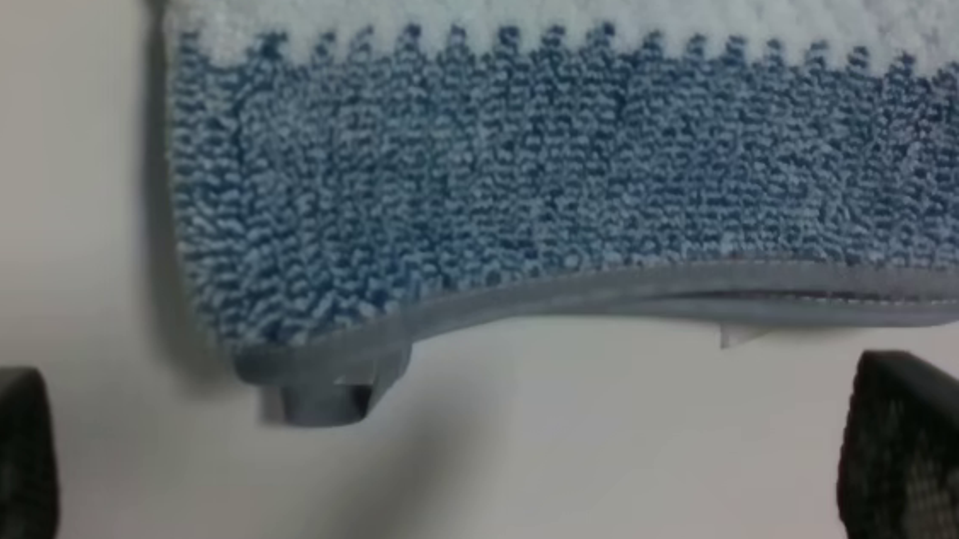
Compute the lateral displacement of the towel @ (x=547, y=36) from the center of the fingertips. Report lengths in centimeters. 1.8cm right
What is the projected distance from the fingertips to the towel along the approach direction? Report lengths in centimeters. 6.0cm
